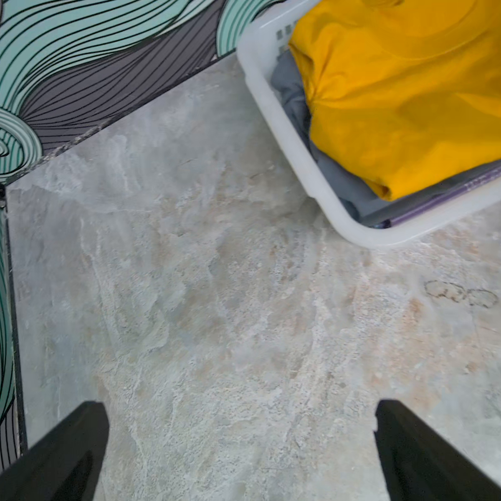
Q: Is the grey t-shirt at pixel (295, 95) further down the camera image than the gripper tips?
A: No.
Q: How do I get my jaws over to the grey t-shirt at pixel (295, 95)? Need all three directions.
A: Right 59 millimetres, up 92 millimetres and forward 278 millimetres.
